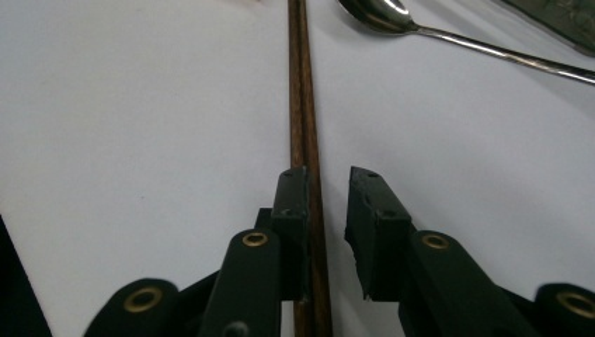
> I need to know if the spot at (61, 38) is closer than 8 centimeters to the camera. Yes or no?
no
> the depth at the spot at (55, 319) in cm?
11.4 centimeters
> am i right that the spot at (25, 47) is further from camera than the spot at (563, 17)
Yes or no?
yes
